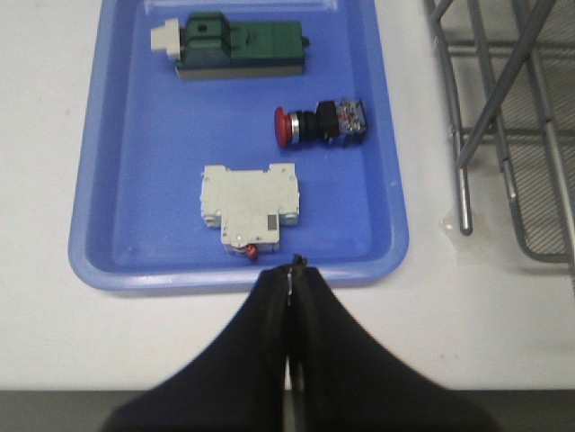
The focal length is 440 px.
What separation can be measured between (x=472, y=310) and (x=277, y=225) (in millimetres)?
172

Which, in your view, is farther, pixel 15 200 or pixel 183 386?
pixel 15 200

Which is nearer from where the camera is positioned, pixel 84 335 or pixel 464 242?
pixel 84 335

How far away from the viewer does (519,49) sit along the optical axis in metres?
0.276

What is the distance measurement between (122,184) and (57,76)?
13.7 cm

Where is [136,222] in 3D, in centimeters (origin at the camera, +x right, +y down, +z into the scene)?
(-12.8, 2.2, 37.3)

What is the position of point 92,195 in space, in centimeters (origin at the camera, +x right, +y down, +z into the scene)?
(-15.7, 0.0, 35.6)

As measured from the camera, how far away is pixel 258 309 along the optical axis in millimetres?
95

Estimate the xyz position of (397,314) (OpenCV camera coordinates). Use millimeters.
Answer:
(88, 95, 354)

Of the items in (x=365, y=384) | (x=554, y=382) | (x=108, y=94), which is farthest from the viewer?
(x=108, y=94)

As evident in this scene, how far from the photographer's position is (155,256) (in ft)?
1.193

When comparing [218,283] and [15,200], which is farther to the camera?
[15,200]

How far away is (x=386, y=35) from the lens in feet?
1.489

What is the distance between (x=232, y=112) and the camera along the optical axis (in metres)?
0.416

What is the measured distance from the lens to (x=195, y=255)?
0.365 metres

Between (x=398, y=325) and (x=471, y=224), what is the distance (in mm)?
105

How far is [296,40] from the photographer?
41.3cm

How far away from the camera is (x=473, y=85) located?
1.395 feet

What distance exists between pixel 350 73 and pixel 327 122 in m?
0.083

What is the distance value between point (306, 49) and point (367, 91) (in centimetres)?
8.5

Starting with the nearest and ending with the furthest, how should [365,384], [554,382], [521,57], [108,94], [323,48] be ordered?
[365,384] → [521,57] → [554,382] → [108,94] → [323,48]

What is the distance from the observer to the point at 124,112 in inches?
16.10

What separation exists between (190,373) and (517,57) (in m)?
0.288
